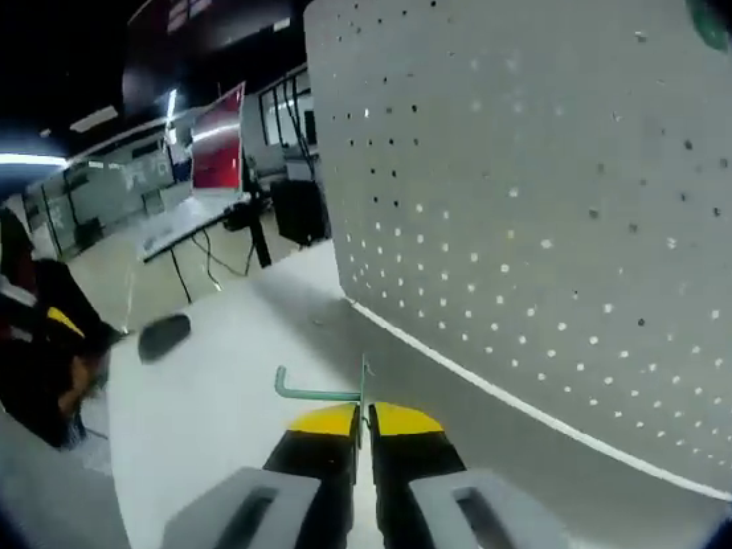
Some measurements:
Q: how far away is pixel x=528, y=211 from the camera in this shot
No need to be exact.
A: It's 14 cm away.
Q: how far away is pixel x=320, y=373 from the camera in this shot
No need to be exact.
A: It's 28 cm away.
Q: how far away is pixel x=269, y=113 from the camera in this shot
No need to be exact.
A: It's 505 cm away.
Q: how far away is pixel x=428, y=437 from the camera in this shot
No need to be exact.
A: It's 7 cm away.
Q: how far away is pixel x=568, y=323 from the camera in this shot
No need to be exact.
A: It's 15 cm away.
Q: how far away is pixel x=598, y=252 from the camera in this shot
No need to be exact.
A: It's 12 cm away.
